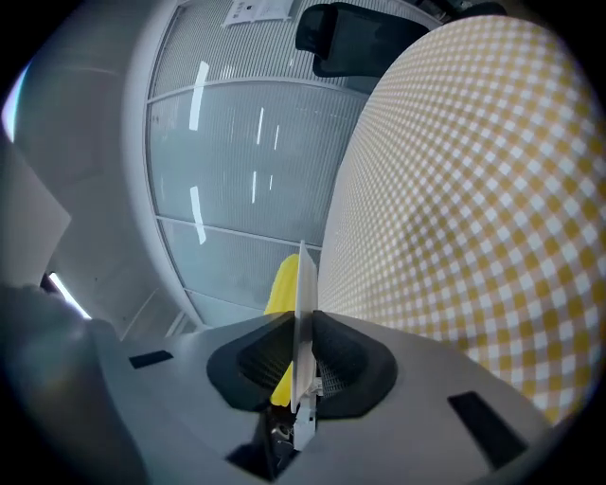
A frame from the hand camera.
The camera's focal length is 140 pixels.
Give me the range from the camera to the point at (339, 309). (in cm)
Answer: 39.1 centimetres
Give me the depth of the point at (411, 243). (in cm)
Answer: 17.3 centimetres
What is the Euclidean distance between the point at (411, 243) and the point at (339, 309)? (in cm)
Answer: 29.6 centimetres
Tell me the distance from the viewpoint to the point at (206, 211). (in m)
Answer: 0.992 metres
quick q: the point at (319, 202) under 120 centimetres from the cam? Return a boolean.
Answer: true
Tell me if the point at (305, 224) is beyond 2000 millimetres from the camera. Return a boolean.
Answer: false
